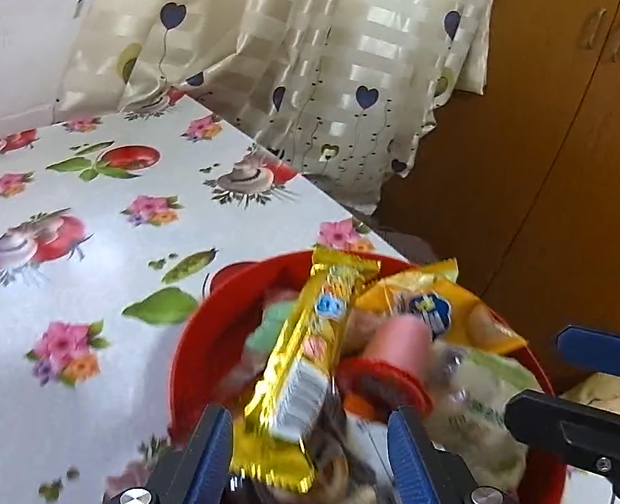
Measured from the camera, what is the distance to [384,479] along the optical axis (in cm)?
13.1

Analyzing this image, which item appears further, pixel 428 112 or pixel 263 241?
pixel 428 112

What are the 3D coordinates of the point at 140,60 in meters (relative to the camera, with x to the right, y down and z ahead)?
(-0.245, -0.291, 0.548)

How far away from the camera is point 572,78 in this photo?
0.69 m

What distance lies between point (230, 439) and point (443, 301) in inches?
5.94

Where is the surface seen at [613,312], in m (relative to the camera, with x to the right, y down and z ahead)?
(0.658, 0.107, 0.741)

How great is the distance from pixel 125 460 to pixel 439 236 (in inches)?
38.15

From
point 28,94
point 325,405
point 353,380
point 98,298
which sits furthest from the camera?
point 28,94

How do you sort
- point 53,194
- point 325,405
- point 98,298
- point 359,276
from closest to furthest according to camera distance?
point 325,405
point 359,276
point 98,298
point 53,194

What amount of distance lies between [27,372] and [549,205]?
3.062 feet

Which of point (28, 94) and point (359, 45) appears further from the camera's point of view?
point (359, 45)

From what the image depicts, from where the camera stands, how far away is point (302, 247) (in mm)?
365

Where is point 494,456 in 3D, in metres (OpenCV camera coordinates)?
(0.088, 0.093, 0.168)

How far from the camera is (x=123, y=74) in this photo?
0.53 metres

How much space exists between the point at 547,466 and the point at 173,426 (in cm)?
19.7

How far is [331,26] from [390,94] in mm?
183

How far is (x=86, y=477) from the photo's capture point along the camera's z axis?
17.1 centimetres

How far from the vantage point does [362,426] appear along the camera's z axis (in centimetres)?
16.1

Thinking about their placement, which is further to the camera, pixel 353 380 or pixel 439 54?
pixel 439 54

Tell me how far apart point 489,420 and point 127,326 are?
0.730ft

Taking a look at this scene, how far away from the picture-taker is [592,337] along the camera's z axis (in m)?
0.15

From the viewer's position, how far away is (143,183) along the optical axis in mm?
402

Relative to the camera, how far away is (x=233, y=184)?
0.43m
